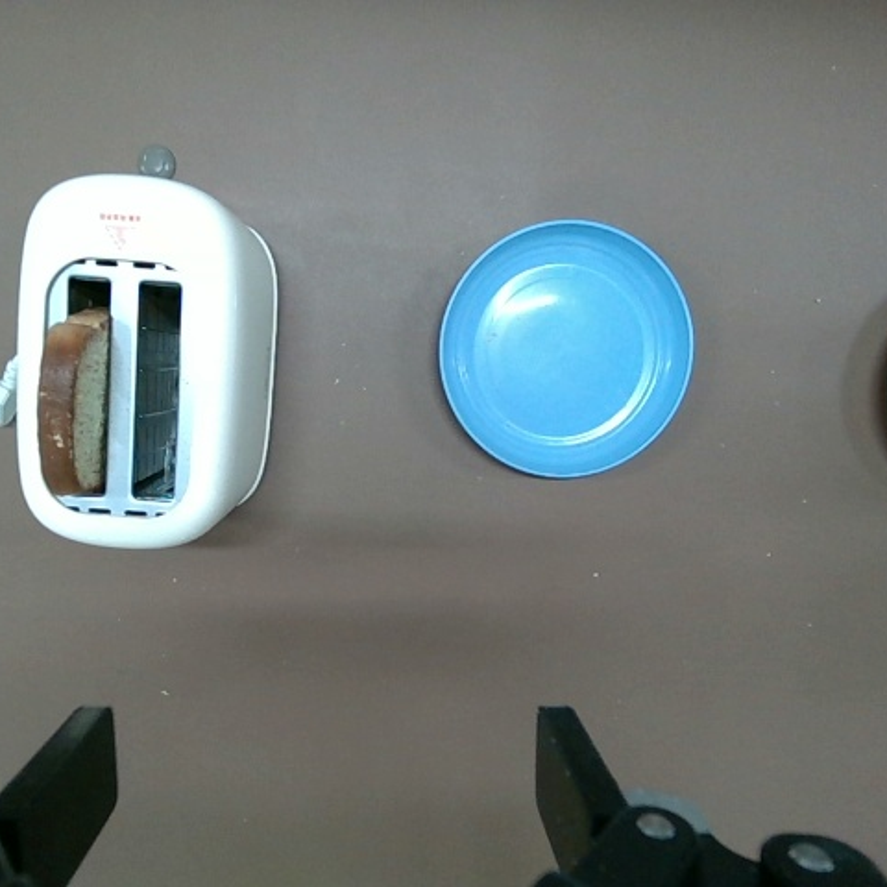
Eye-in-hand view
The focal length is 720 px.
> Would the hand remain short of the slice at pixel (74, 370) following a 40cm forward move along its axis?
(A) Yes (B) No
B
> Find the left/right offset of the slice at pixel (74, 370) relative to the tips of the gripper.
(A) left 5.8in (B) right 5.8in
A
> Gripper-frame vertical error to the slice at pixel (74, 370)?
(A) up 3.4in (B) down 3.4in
A
